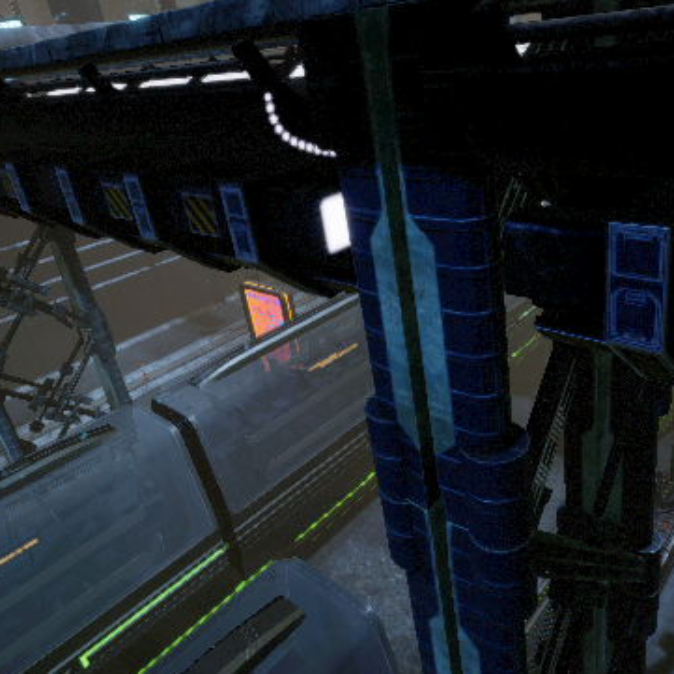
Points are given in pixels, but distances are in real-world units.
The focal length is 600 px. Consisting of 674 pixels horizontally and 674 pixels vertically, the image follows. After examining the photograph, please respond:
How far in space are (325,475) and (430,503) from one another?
42.7ft

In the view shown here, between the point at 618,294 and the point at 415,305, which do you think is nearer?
the point at 618,294

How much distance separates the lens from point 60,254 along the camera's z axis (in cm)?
1528

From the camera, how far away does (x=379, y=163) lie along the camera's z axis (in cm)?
295

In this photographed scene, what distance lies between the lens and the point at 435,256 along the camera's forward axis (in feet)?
9.72

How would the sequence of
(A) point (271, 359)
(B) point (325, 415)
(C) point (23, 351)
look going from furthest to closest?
(C) point (23, 351) → (B) point (325, 415) → (A) point (271, 359)

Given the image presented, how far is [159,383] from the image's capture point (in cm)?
2638

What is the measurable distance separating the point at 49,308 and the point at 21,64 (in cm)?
1205

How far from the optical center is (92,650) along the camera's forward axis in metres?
13.2

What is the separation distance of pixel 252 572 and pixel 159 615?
8.41 ft

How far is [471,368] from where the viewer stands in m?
3.14

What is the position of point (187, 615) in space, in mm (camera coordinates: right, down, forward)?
(-3213, 6269, 14756)

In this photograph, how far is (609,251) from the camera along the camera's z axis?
2160 mm

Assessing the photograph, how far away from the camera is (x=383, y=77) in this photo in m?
2.84

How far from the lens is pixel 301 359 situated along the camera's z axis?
710 inches

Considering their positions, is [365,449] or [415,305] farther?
[365,449]

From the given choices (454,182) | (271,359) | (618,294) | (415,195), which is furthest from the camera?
(271,359)

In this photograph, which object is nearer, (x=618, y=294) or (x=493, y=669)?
(x=618, y=294)

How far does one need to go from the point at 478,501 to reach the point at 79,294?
14096mm

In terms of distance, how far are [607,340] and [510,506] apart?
1.44 m

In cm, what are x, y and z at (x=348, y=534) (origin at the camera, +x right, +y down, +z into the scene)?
(51, 571, 1801)

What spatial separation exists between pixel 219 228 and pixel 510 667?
3.69 meters

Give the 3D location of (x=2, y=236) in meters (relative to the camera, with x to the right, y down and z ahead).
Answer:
(-13.39, -4.28, 26.68)
